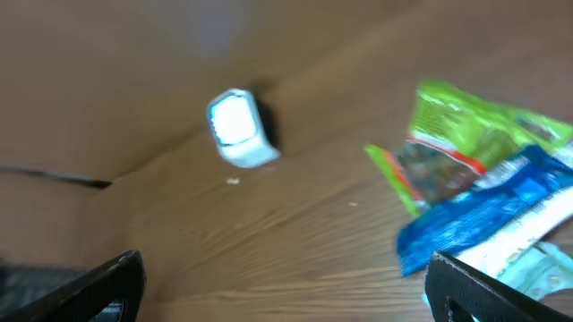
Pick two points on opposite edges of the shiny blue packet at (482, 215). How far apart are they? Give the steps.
True size ~ 4.6 cm
Edge pixels: (467, 191), (493, 233)
Size in the image = sqrt((493 - 467)**2 + (233 - 191)**2) = 49 px
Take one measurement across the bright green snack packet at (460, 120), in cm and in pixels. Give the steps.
True size ~ 10.5 cm
Edge pixels: (443, 83), (485, 171)
Size in the image = sqrt((485 - 443)**2 + (171 - 83)**2) = 98 px
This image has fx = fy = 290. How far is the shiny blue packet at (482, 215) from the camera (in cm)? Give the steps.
Depth = focal length * true size / size in the image = 290 * 4.6 / 49 = 27.2 cm
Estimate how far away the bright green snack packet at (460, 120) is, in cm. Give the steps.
Depth = focal length * true size / size in the image = 290 * 10.5 / 98 = 31.1 cm
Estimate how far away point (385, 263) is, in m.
0.376
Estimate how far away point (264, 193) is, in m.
0.535
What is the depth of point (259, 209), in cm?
53.2
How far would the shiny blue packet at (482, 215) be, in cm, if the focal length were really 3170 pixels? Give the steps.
Depth = focal length * true size / size in the image = 3170 * 4.6 / 49 = 297.6 cm
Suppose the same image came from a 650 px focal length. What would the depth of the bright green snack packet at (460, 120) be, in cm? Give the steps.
Depth = focal length * true size / size in the image = 650 * 10.5 / 98 = 69.6 cm
